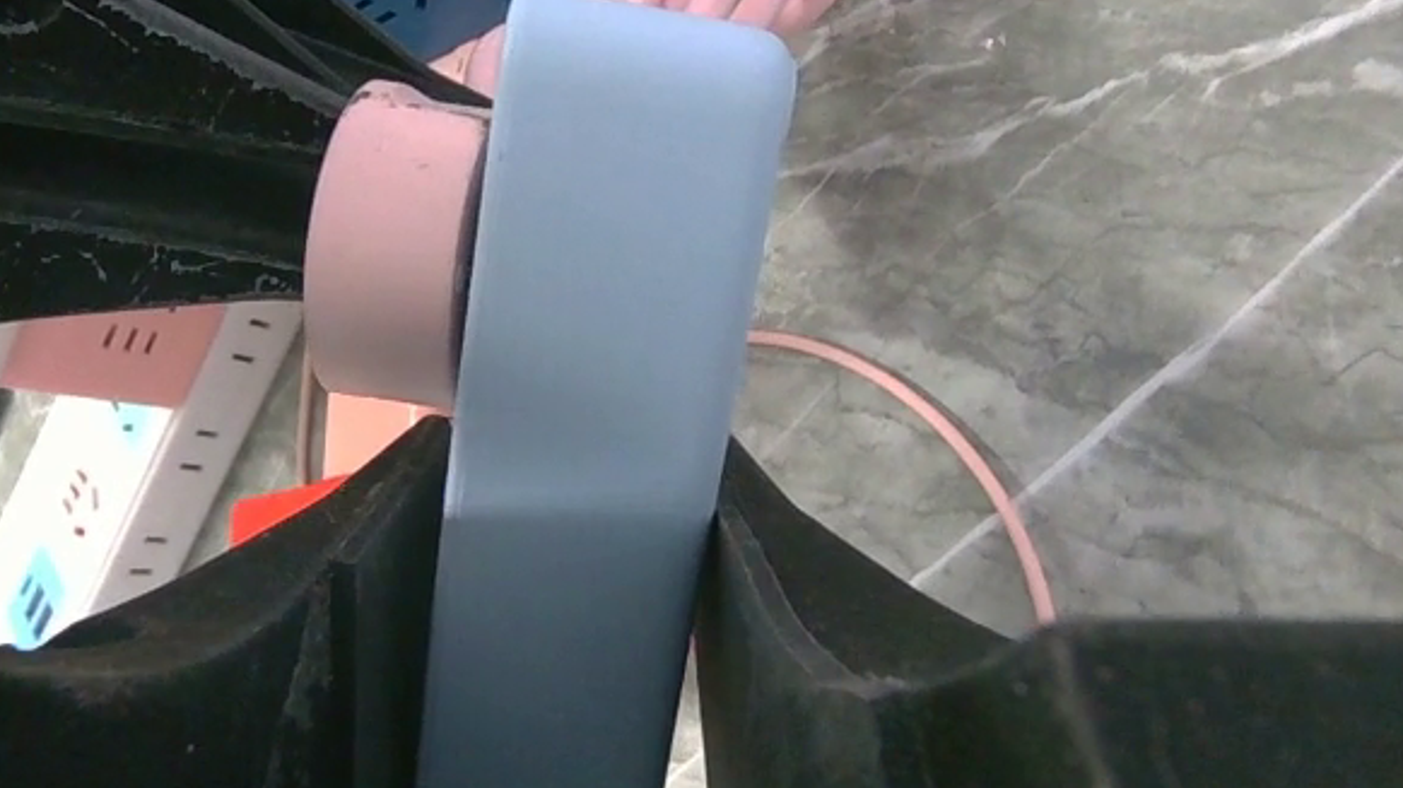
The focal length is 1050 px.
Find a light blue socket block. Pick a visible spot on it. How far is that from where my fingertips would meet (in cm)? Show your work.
Where the fingertips would meet: pixel (568, 442), depth ≈ 14.9 cm
Light blue socket block: pixel (644, 92), depth ≈ 9.3 cm
Ahead = object depth - fingertip depth = 9.3 - 14.9 = -5.6 cm
Right of the fingertips ≈ 0.9 cm
Down from the fingertips ≈ -3.8 cm
Total distance = √(ahead² + right² + down²) = √((-5.6)² + 0.9² + (-3.8)²) = 6.8 cm
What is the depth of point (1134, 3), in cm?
20.0
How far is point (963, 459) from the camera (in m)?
0.200
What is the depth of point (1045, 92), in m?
0.207
